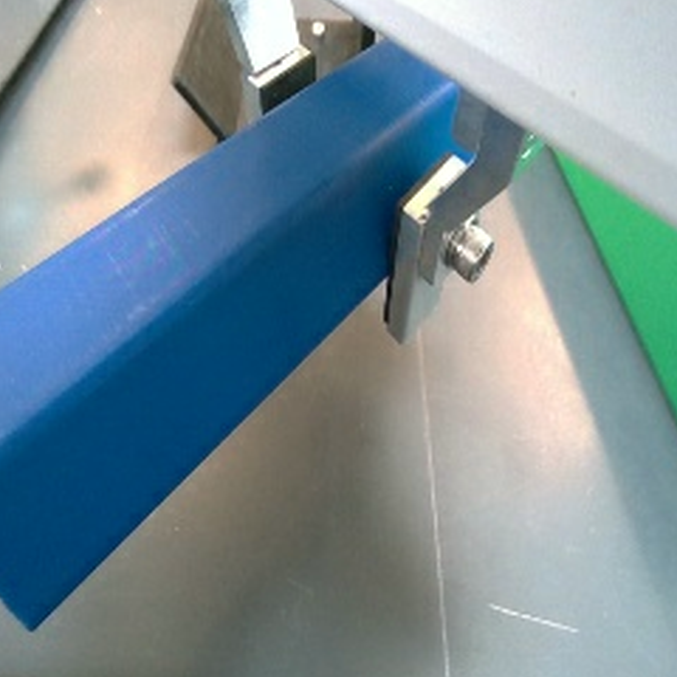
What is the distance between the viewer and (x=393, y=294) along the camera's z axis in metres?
0.128

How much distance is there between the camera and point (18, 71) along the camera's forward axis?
28.7cm

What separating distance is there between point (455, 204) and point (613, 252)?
16.6cm

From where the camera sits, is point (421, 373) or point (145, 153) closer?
point (421, 373)

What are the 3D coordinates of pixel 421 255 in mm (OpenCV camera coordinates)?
(21, -16, 113)

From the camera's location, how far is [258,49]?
0.429 feet

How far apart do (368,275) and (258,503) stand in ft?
0.272

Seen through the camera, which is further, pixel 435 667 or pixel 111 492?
pixel 435 667

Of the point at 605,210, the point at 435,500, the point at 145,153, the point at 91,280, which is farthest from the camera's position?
the point at 145,153

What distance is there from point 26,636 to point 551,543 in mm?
184

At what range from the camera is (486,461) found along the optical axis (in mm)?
179

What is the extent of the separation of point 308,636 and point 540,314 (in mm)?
152

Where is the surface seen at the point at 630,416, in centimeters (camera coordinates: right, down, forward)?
(12.6, 2.5, 19.2)

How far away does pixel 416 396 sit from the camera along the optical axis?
191 millimetres

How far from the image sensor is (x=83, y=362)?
77 millimetres

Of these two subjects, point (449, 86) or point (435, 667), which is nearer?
point (449, 86)

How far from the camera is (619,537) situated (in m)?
0.168

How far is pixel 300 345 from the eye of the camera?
11.4 centimetres

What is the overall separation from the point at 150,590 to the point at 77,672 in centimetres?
2.7

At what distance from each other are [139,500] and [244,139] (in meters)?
0.068

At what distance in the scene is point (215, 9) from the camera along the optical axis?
275mm

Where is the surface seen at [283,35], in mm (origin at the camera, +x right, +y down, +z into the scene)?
(-17, -71, 135)

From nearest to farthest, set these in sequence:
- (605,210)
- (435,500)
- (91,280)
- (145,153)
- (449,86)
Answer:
1. (91,280)
2. (449,86)
3. (435,500)
4. (605,210)
5. (145,153)
